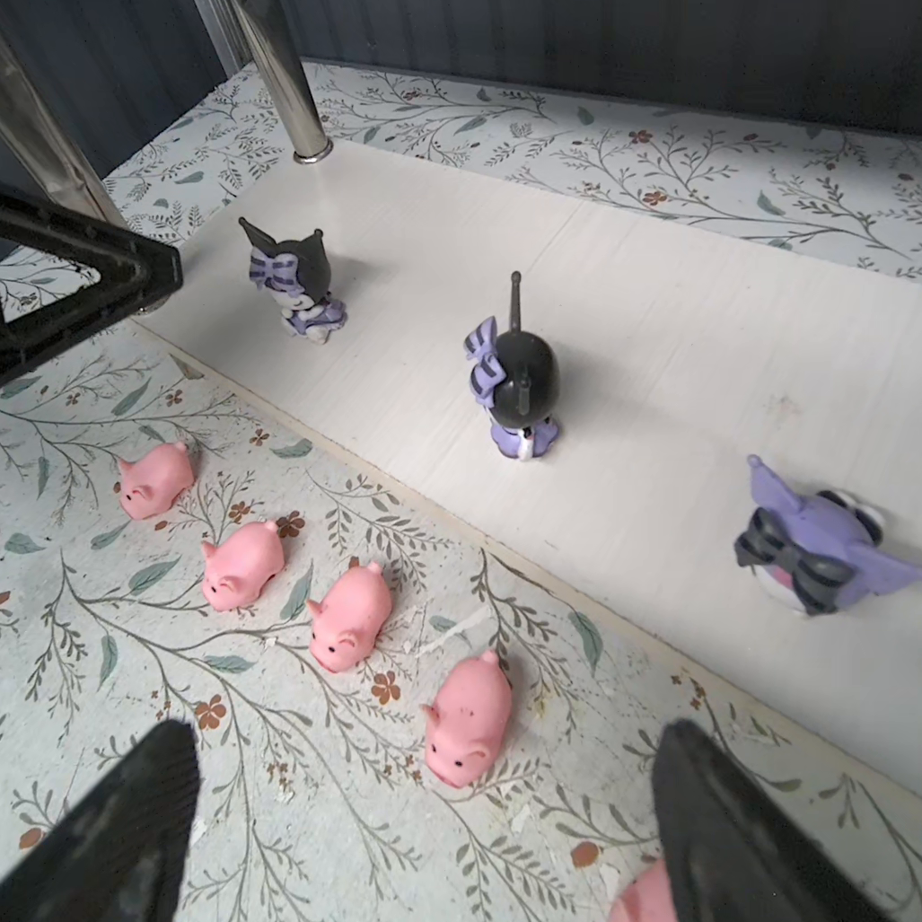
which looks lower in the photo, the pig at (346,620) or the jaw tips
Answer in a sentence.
In the photo, the jaw tips appear lower than the pig at (346,620).

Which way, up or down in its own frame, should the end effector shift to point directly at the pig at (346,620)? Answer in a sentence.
In the gripper's own frame, the vertical direction toward the pig at (346,620) is down.

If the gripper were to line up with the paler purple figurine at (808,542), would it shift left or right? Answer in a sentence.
To bring the tool in line with the paler purple figurine at (808,542), nudge it right.

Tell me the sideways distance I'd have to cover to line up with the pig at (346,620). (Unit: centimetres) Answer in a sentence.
Relative to the jaws, the side-to-side position of the pig at (346,620) is 3 cm to the left.

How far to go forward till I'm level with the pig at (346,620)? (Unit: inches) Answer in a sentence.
Depth-wise, along the approach, the pig at (346,620) lies in front of the fingers by 6 in.

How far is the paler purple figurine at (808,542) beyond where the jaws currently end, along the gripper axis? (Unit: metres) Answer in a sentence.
Looking down the gripper's axis, the fingertips are behind the paler purple figurine at (808,542) by 0.08 m.

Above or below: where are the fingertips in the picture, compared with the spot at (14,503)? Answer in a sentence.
The fingertips appear below the spot at (14,503) in the picture.

